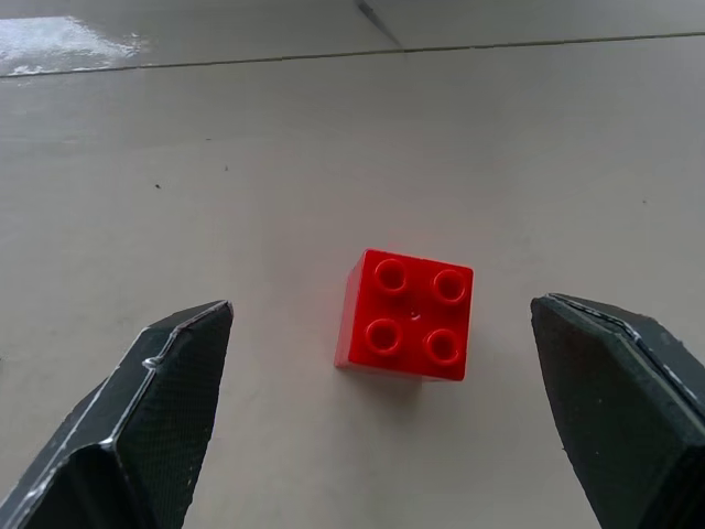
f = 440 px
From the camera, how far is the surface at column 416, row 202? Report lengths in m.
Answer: That's 0.154 m.
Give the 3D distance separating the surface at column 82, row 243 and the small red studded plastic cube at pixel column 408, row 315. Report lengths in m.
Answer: It comes to 0.105 m.
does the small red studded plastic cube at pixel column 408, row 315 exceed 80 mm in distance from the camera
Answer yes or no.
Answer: Yes.
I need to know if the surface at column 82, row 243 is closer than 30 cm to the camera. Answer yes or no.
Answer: Yes.
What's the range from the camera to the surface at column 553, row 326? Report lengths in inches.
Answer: The depth is 3.6 in.
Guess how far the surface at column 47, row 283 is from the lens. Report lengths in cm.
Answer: Around 13.1 cm.
